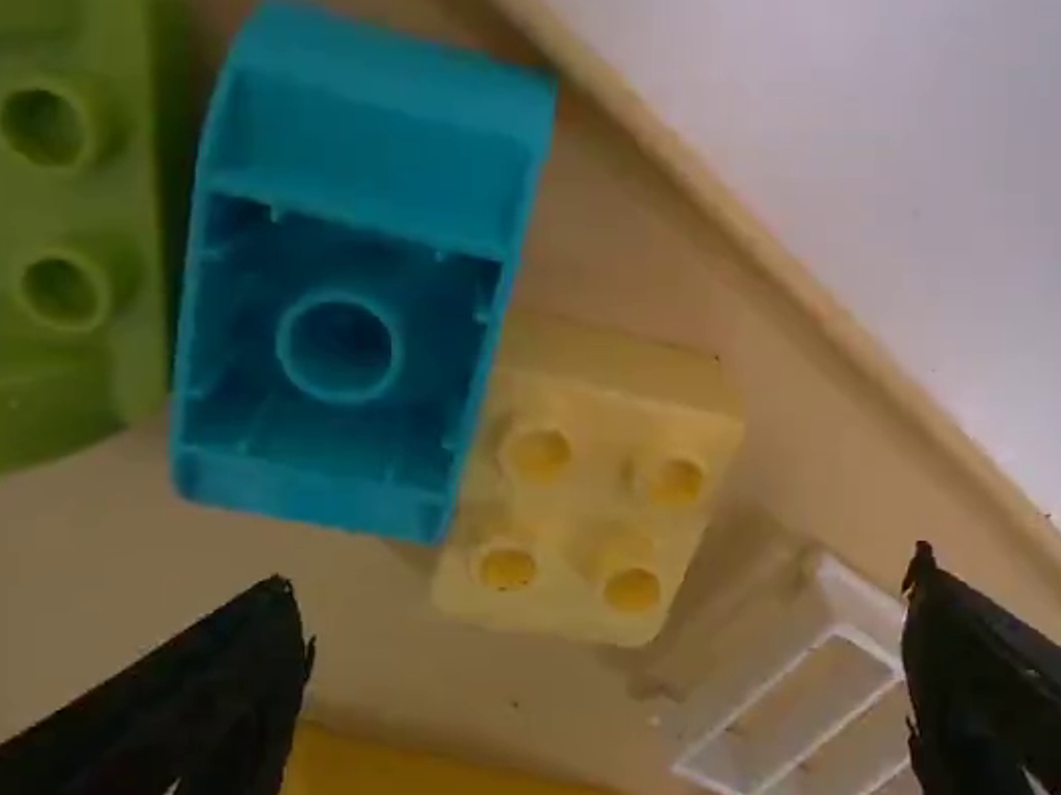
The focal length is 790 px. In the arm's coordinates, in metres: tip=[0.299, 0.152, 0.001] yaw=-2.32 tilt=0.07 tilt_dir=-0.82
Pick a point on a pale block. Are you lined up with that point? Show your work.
Pale block: at (596, 483)
Going straight down, the gripper lands at: (605, 583)
Gap right in the image ≈ -0.002 m
Gap up in the image ≈ 0.015 m
Image right, in the arm's axes = (cos(yaw), sin(yaw)) = (cos(-2.32), sin(-2.32)) = (-0.681, -0.732)
Image up, in the arm's axes = (-sin(yaw), cos(yaw)) = (0.732, -0.681)
Move = gap right · image right + gap up · image up = -0.002 · (-0.681, -0.732) + 0.015 · (0.732, -0.681) = (0.012, -0.009) m
New position = tip + move = (0.299, 0.152) + (0.012, -0.009) = (0.311, 0.143) m
Length of the move = √(0.012² + (-0.009)²) = 0.015 m
Lined up (within 0.02 m)? 0.015 < 0.02, so yes
